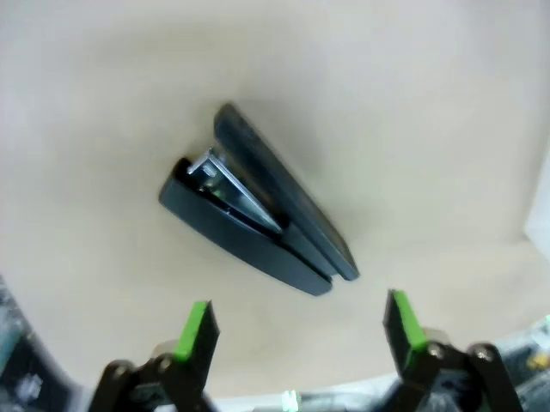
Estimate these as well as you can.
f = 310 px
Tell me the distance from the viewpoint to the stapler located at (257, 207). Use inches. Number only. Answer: 6.1
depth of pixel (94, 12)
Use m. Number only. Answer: 0.114
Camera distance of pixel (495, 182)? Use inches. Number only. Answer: 7.9
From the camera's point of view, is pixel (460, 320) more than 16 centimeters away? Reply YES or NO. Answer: YES
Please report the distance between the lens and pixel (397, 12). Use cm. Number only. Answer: 13.4
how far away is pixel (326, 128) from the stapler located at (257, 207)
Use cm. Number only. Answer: 5.9
